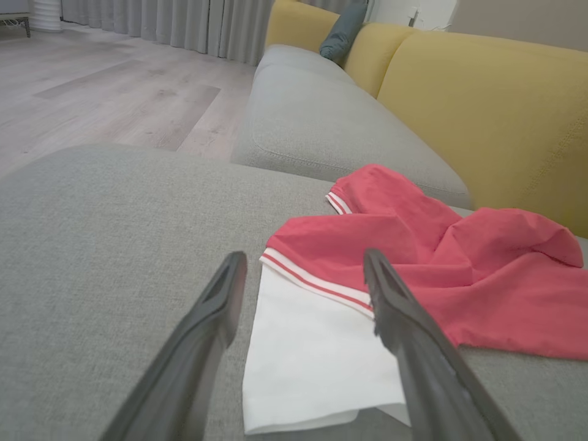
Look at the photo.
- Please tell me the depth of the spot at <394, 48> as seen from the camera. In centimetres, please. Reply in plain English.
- From where the picture was taken, the spot at <394, 48> is about 148.7 cm away.
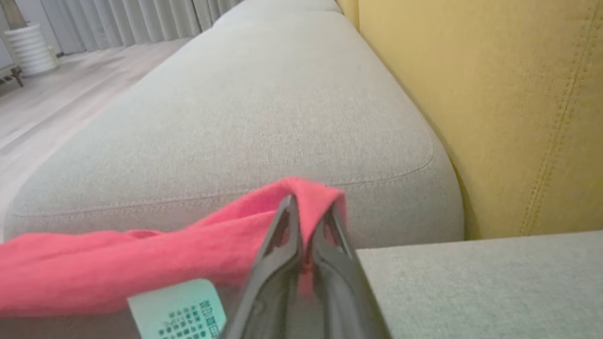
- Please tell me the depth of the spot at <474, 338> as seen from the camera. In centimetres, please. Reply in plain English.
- From where the picture was taken, the spot at <474, 338> is about 15.3 cm away.
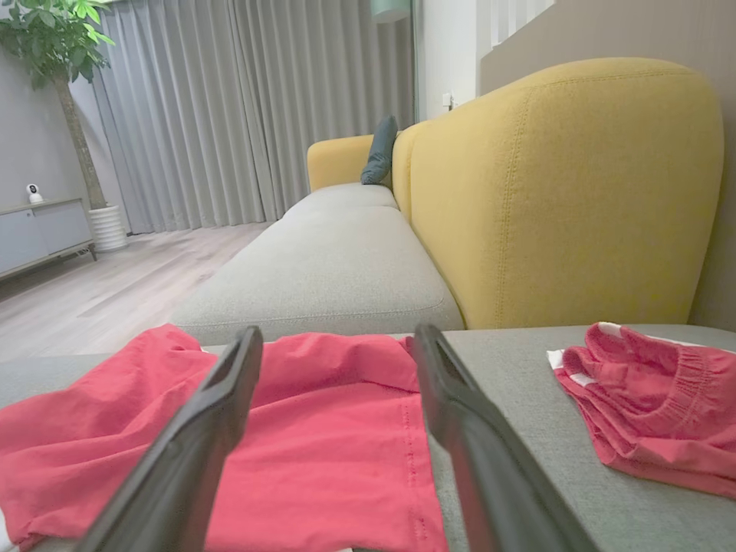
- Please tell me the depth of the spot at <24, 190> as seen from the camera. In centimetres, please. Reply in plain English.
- From where the picture was taken, the spot at <24, 190> is about 258.8 cm away.
